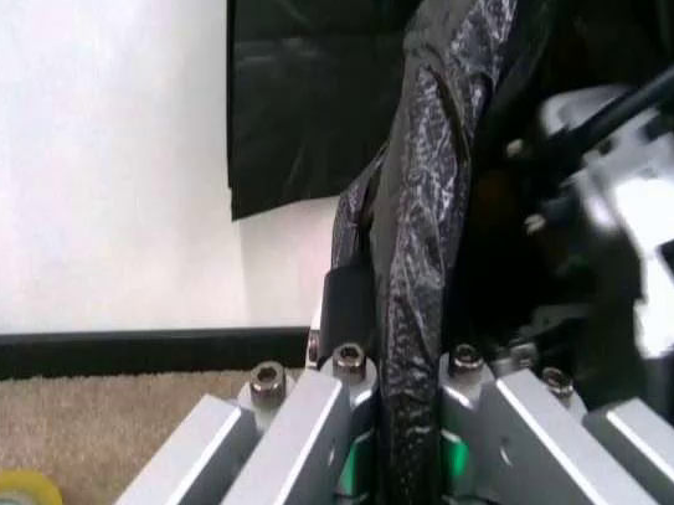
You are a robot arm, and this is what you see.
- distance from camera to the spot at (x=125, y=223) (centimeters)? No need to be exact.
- 46cm
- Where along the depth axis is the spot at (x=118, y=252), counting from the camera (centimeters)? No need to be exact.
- 47cm
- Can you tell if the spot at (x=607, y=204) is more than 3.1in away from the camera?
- yes
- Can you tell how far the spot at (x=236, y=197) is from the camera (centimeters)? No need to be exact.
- 39cm
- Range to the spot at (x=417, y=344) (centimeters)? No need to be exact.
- 9cm
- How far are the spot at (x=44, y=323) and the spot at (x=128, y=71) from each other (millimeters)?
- 262mm
